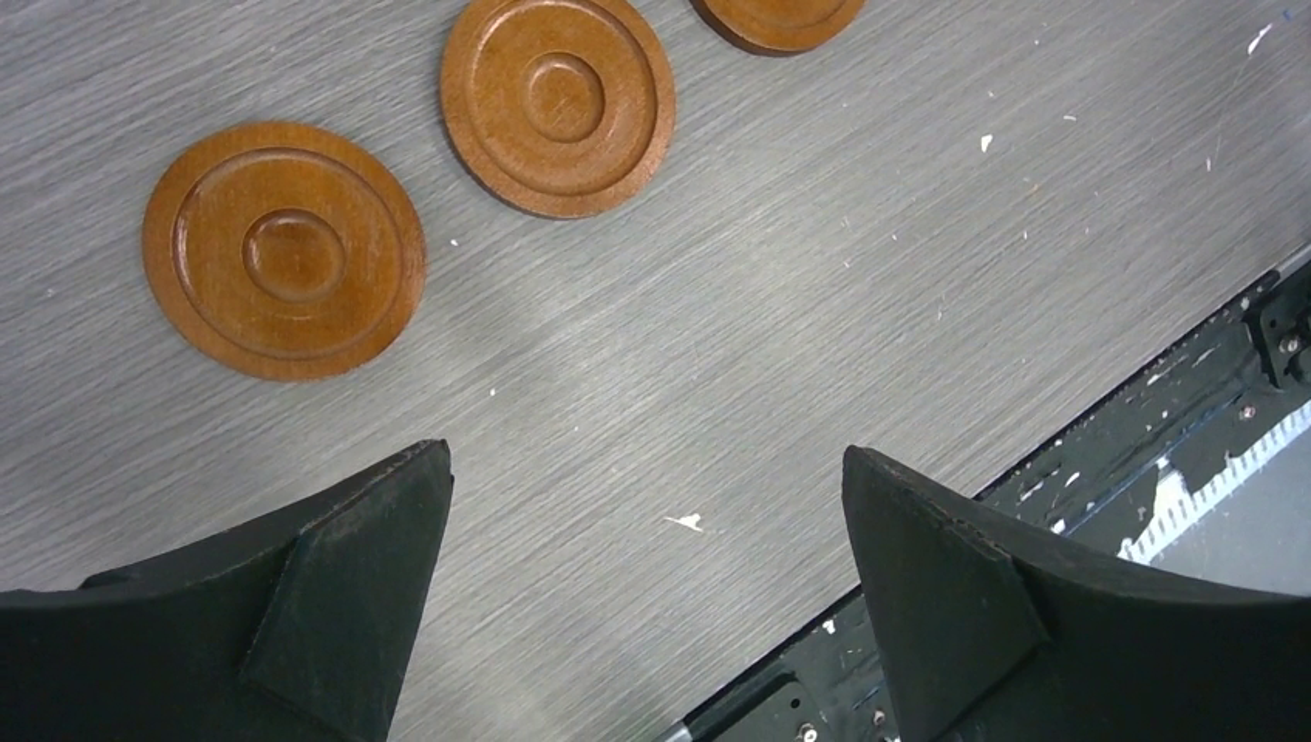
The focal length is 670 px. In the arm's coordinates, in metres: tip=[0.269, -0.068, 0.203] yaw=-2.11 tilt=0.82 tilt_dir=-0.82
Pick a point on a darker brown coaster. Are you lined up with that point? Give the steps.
Darker brown coaster: at (280, 231)
Spot straight below the gripper: (540, 378)
Error right in the picture ≈ -0.111 m
Error up in the picture ≈ 0.067 m
Picture right, in the arm's axes = (cos(yaw), sin(yaw)) = (cos(-2.11), sin(-2.11)) = (-0.513, -0.858)
Picture up, in the arm's axes = (-sin(yaw), cos(yaw)) = (0.858, -0.513)
Move = error right * picture right + error up * picture up = -0.111 * (-0.513, -0.858) + 0.067 * (0.858, -0.513) = (0.114, 0.061) m
Target = tip + move = (0.269, -0.068) + (0.114, 0.061) = (0.383, -0.007) m
Distance to move = sqrt(0.114^2 + 0.061^2) = 0.129 m
Lined up (within 0.02 m)? 0.129 >= 0.02, so no
